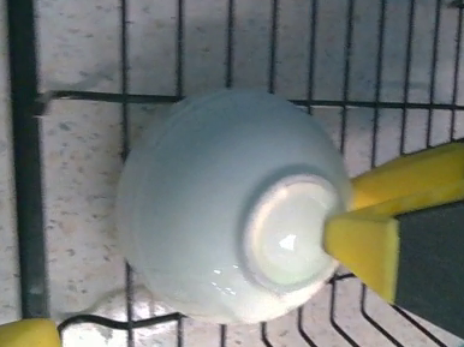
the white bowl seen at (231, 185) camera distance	18 cm.
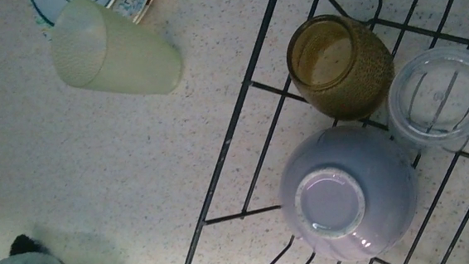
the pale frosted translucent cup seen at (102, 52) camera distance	28 cm.
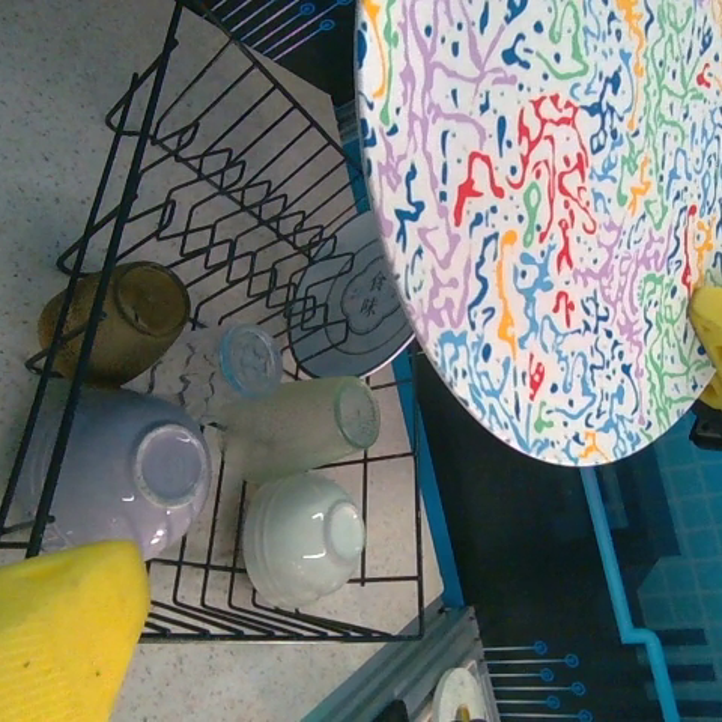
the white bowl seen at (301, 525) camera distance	46 cm.
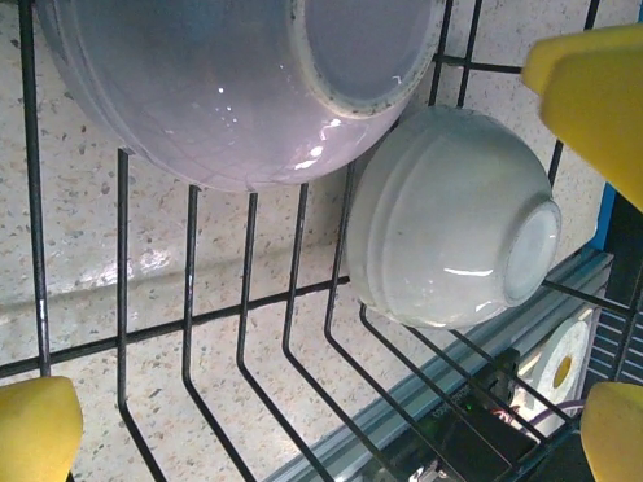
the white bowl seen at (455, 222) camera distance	22 cm.
